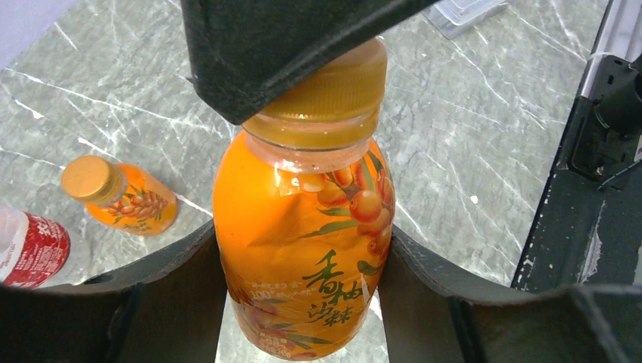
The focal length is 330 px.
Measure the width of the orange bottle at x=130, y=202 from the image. Roughly 6.1 cm.
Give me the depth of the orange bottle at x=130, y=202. The orange bottle at x=130, y=202 sits about 30.2 cm away.
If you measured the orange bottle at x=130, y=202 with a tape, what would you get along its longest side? Roughly 12.0 cm at its longest.
